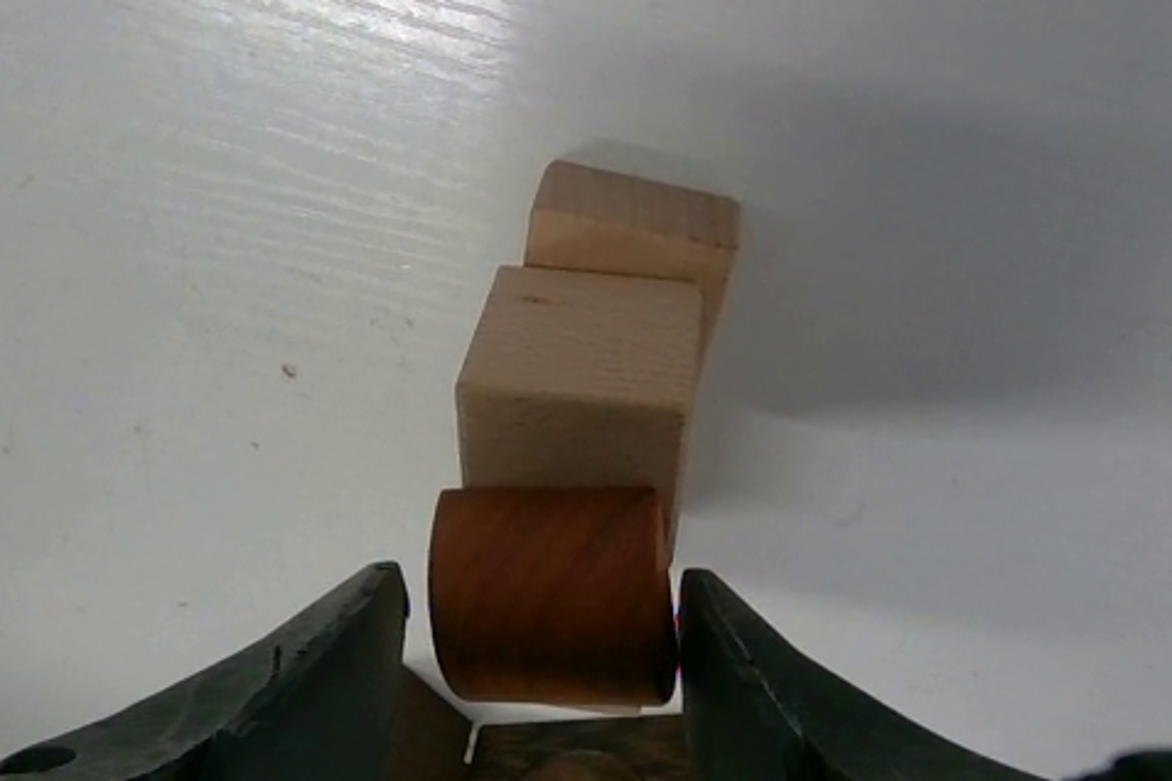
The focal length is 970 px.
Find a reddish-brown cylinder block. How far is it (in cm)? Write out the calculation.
Pixel: (554, 610)
Endpoints: (428, 598), (669, 598)
Size in pixels = 669 - 428 = 241 px
Physical size ≈ 3.1 cm
Depth = focal length * physical size / size in pixels = 970 * 3.1 / 241 = 12.5 cm
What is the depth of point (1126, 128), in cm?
12.9
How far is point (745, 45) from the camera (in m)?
0.129
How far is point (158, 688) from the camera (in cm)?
26.5
